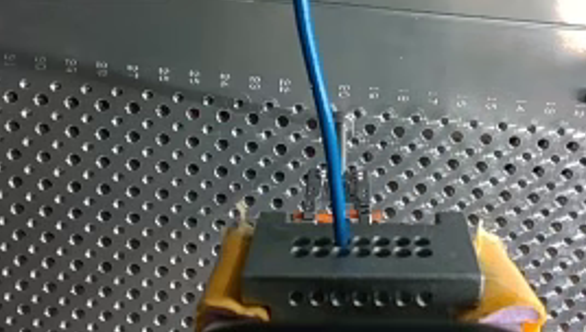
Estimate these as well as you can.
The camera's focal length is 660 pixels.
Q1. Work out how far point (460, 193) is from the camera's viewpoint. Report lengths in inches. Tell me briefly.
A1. Looks like 17.9 inches.

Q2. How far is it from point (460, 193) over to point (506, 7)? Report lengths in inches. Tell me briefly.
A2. Just about 5.1 inches.

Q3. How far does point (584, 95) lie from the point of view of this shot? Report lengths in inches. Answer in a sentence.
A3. The depth is 16.8 inches.

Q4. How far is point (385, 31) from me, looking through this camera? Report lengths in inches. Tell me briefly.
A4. 16.7 inches, roughly.

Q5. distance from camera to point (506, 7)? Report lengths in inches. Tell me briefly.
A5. 16.2 inches or so.

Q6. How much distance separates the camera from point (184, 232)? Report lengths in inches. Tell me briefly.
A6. 18.8 inches.

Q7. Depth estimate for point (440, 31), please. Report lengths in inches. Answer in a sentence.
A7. It's 16.6 inches away.

